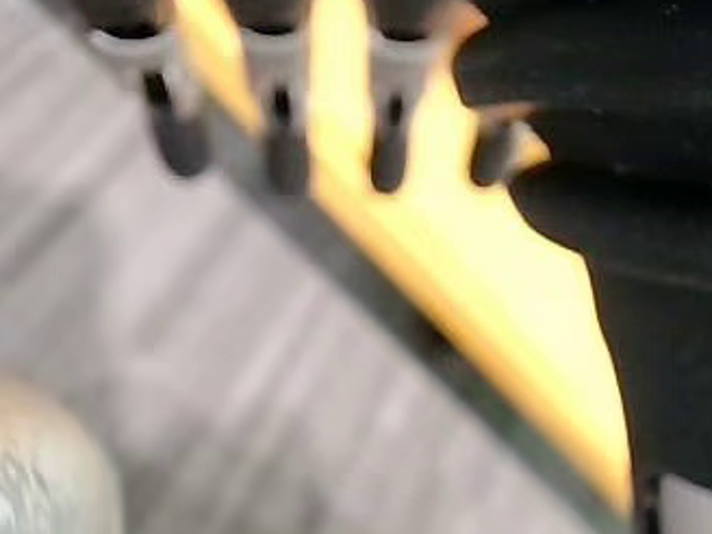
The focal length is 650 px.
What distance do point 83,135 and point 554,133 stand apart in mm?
565

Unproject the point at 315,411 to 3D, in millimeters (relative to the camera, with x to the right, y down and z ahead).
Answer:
(-39, 144, 640)

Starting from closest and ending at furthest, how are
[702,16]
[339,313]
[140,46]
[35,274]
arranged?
[702,16], [140,46], [35,274], [339,313]

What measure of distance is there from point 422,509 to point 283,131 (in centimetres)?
62.5

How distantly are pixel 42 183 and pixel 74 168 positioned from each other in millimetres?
30

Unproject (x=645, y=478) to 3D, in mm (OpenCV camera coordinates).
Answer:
(30, 22, 70)

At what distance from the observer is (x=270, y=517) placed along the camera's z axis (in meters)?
0.59

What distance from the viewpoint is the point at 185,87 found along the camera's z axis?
14.0 cm

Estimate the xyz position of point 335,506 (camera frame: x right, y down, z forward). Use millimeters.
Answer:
(-20, 238, 632)

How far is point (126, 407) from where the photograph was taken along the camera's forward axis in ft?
1.75

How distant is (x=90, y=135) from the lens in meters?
0.56

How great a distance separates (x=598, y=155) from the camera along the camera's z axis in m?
0.06

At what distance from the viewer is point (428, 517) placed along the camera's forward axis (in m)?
0.70

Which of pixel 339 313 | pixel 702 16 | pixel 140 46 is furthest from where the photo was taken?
pixel 339 313

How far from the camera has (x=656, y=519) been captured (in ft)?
0.23

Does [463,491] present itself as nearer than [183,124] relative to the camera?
No

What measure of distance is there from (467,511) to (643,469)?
28.17 inches

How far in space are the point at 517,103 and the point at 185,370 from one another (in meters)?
0.54

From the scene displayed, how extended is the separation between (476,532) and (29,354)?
1.689 feet

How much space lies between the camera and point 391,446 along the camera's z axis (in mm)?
687

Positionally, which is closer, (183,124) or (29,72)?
(183,124)

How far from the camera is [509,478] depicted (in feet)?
2.55
